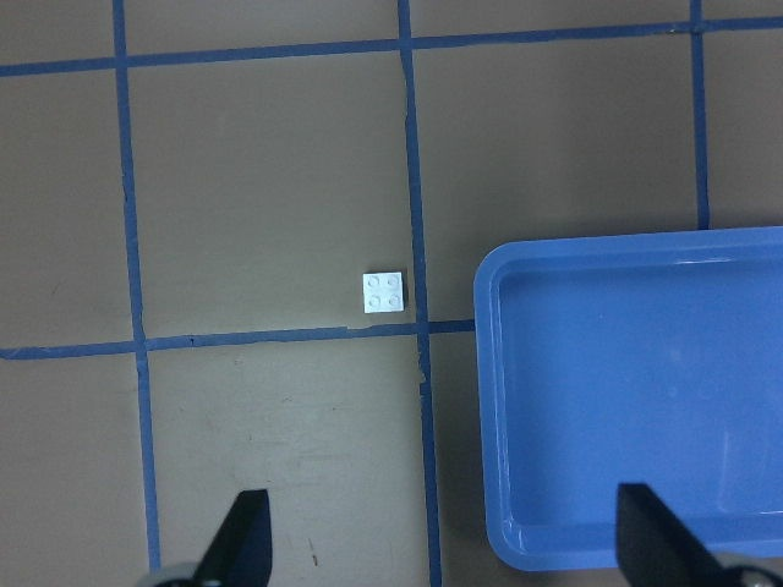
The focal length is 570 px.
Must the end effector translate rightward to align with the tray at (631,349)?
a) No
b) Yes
b
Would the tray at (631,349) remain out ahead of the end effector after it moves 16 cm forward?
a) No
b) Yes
b
